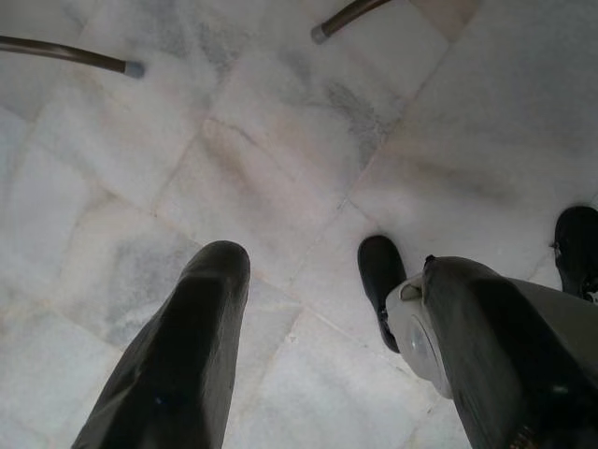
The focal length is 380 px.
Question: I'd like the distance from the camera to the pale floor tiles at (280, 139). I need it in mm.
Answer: 639 millimetres

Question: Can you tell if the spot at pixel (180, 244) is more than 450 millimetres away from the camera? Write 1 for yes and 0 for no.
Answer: 1

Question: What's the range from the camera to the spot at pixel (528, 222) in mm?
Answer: 615 millimetres

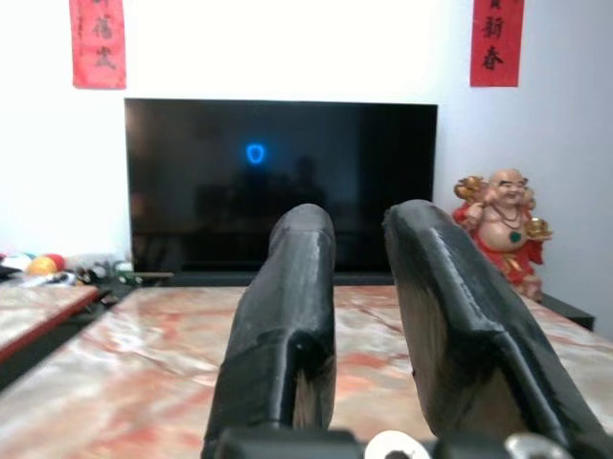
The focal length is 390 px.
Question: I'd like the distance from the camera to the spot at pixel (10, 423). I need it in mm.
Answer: 406 millimetres

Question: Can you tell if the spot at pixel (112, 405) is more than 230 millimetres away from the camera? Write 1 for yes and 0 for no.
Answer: 1

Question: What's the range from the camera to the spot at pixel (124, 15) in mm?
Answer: 1335 millimetres

